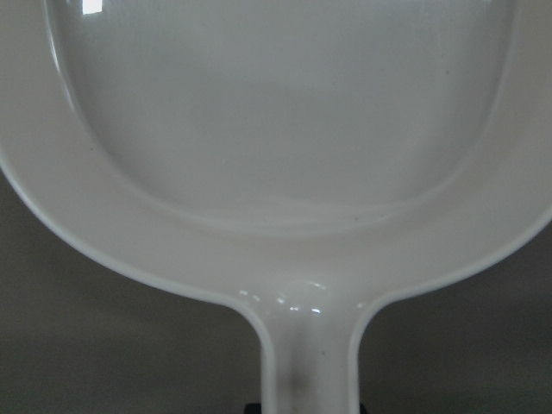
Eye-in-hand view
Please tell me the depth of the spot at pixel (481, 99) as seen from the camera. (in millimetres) 180 mm
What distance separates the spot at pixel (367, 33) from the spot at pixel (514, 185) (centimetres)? 8.9 cm
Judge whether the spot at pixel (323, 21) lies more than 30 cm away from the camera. No
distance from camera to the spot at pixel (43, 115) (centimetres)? 15.3 cm
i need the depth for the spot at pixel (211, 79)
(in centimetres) 17.7 cm
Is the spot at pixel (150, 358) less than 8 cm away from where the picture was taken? No
